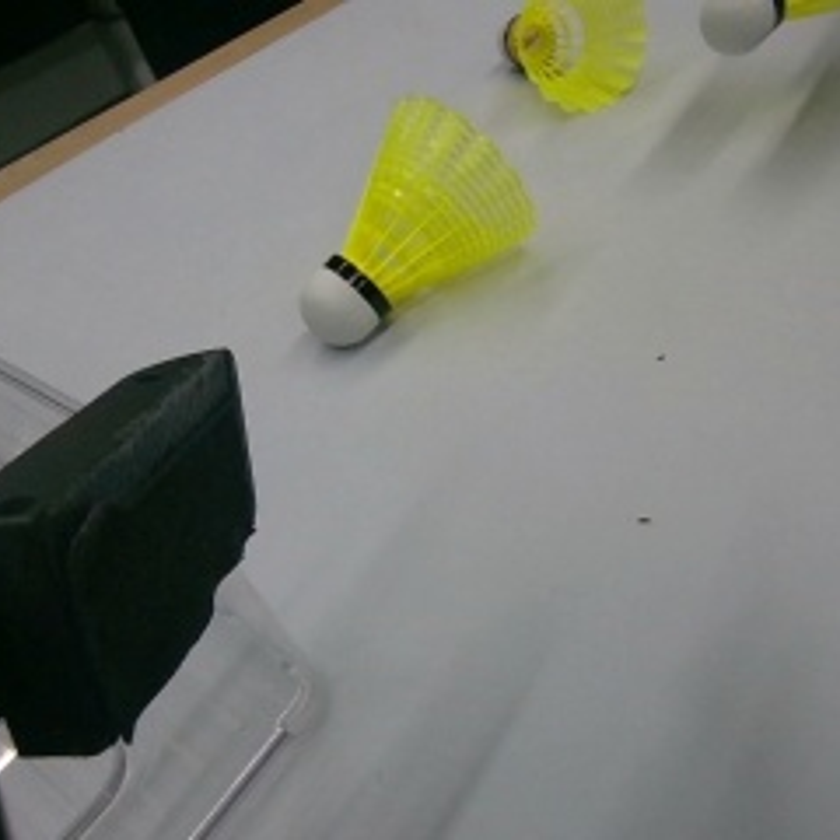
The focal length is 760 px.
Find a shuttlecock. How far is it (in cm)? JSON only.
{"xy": [572, 40], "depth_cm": 36.2}
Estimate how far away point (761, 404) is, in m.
0.21
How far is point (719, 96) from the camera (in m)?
0.35
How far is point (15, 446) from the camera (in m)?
0.25
